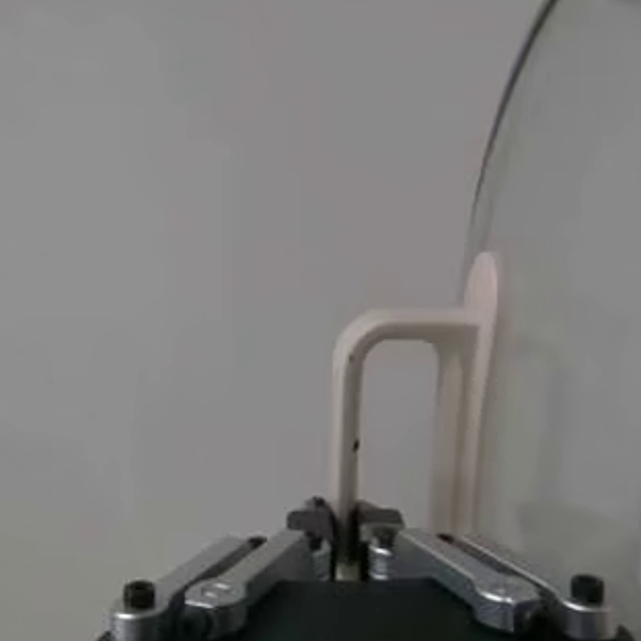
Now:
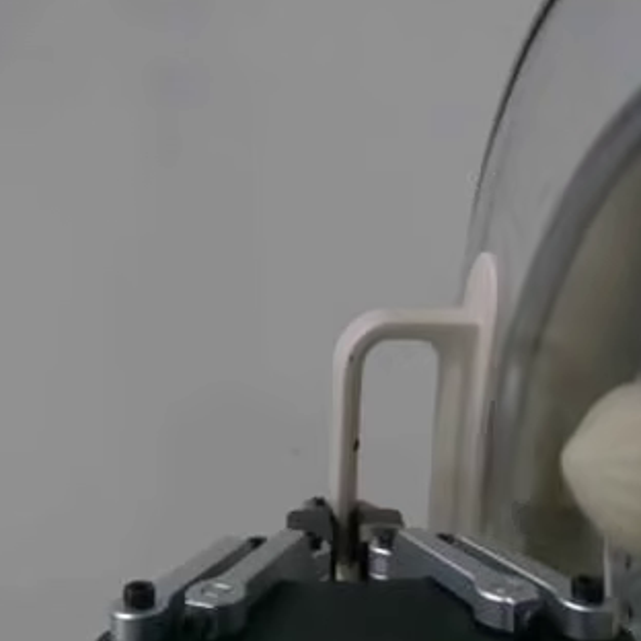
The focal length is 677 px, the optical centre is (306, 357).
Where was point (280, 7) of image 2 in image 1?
out of view
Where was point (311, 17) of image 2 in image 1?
out of view
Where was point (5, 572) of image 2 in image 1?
[61, 120]
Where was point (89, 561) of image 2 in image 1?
[147, 104]
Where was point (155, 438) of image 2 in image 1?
out of view
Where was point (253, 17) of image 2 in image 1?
out of view
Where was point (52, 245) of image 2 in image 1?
out of view
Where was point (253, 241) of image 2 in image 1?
out of view
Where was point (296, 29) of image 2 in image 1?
out of view
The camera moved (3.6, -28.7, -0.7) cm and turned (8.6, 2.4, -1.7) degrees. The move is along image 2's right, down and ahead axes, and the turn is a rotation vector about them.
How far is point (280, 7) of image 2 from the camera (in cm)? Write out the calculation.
In image 1: out of view, so can't triangulate
Depth ~ 49.3 cm
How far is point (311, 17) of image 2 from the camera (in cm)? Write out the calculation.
In image 1: out of view, so can't triangulate
Depth ~ 49.4 cm
